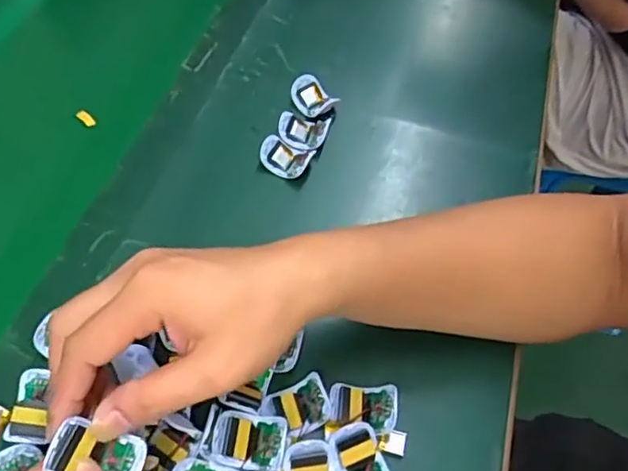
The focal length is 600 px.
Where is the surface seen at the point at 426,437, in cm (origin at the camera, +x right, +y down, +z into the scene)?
(7.1, 12.7, 38.7)

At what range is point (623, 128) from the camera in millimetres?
804

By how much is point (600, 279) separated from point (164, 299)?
0.257 m

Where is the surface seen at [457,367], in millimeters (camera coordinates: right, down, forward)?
(96, 87, 406)

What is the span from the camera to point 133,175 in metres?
0.472

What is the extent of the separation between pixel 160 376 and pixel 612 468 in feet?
1.255

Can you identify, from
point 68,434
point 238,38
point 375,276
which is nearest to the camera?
point 68,434

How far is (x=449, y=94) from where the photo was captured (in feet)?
1.929

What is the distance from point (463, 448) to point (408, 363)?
0.061 m

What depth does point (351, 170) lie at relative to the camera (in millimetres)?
511

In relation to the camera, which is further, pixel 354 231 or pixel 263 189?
pixel 263 189

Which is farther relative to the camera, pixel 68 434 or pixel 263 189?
pixel 263 189

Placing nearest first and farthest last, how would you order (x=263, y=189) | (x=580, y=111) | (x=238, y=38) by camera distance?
1. (x=263, y=189)
2. (x=238, y=38)
3. (x=580, y=111)

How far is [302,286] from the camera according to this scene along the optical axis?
1.035ft

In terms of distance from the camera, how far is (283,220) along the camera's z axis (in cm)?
48.9

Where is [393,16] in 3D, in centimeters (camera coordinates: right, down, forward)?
(8.6, -23.8, 64.4)

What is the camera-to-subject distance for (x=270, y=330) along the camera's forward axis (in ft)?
0.990

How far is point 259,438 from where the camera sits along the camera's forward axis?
0.365 metres

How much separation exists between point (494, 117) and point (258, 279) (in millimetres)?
354

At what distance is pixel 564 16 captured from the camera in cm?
80.2

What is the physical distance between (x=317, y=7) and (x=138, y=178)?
0.282 metres

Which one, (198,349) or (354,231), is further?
(354,231)

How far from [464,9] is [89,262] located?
1.556ft
